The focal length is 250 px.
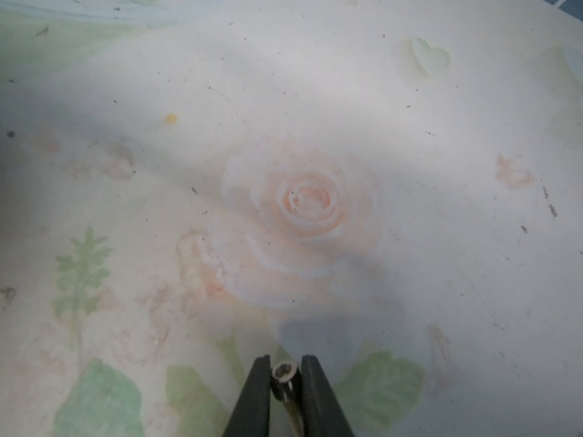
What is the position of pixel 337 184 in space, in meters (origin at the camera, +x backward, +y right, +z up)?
(-0.146, 0.026, 0.018)

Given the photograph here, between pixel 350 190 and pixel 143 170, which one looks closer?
pixel 143 170

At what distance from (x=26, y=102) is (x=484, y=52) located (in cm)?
32.3

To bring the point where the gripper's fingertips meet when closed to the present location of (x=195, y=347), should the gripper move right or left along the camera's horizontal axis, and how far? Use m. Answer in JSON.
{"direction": "left", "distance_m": 0.038}

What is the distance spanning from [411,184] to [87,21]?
21.5 cm

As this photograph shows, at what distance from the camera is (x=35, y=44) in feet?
0.43

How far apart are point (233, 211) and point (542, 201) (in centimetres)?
21.2

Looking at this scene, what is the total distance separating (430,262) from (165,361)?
5.64 inches

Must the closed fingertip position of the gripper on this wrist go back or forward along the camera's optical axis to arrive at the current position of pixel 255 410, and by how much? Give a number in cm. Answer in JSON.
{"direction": "back", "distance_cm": 2.8}

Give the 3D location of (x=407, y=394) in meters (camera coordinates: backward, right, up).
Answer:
(-0.119, 0.055, -0.079)

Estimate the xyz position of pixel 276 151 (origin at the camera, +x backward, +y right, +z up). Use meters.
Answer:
(-0.143, -0.009, 0.036)

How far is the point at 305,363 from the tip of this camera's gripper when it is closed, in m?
0.01

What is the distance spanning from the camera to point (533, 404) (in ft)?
0.43

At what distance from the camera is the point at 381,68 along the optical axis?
18.5 centimetres

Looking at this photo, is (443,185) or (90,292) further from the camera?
(443,185)

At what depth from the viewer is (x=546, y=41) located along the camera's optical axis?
0.25 metres

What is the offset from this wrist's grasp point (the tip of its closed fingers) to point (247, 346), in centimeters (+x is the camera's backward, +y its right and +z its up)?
(-1.5, -1.6, -0.1)

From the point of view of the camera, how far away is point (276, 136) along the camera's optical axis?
0.15 m

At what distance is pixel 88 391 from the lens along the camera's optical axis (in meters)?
0.09

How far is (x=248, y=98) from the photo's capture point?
150 millimetres

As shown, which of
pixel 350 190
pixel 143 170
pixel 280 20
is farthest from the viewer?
pixel 280 20

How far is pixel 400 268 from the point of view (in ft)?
0.46

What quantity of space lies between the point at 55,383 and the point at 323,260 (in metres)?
0.12

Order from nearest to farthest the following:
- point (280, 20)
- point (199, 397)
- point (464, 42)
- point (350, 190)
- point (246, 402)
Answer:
point (246, 402) < point (199, 397) < point (350, 190) < point (280, 20) < point (464, 42)

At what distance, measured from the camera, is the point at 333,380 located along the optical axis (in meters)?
0.11

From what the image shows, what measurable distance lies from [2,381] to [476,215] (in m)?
0.25

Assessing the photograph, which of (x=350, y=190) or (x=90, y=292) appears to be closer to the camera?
(x=90, y=292)
